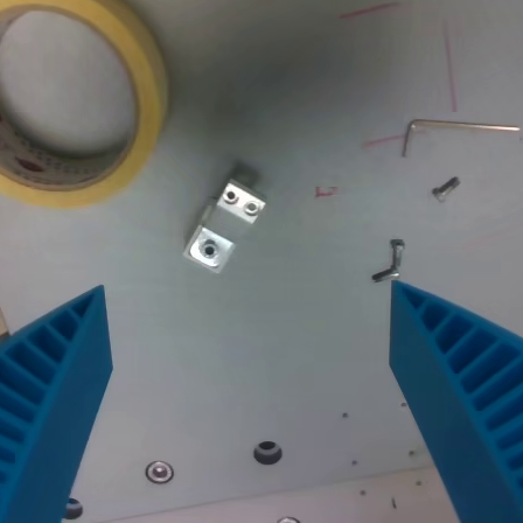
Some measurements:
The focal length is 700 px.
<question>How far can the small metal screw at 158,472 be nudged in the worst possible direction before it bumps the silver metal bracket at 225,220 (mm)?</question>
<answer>146</answer>
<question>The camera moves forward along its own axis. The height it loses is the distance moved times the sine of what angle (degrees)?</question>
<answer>66</answer>
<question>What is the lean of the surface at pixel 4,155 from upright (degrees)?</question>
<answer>0</answer>
